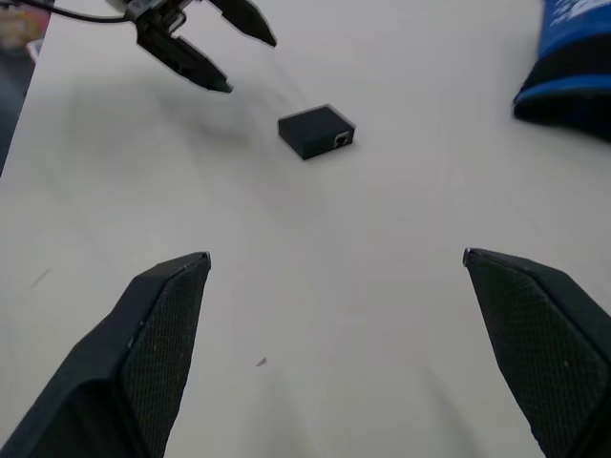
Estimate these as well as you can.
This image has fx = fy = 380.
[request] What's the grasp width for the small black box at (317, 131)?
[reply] 5.9 cm
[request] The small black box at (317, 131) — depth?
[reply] 32.5 cm
